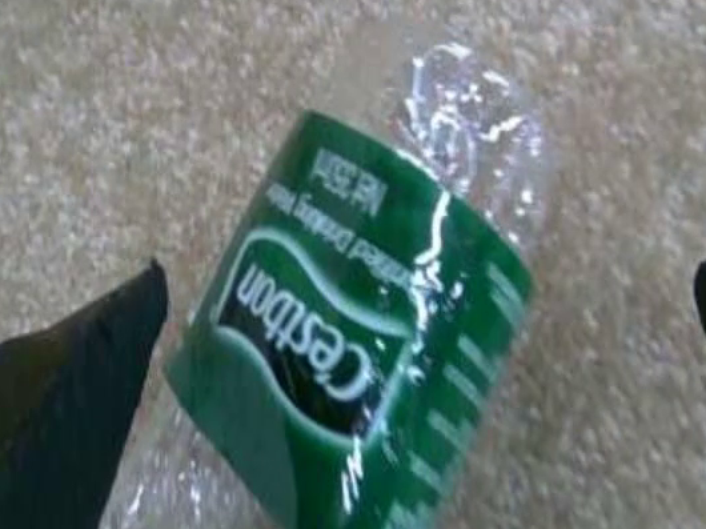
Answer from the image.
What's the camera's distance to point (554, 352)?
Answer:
6.1 inches.
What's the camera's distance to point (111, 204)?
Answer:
6.9 inches.
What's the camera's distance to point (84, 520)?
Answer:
3.6 inches.
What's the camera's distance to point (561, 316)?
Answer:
6.2 inches.
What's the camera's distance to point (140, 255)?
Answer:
6.7 inches.
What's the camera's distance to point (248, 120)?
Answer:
7.0 inches.
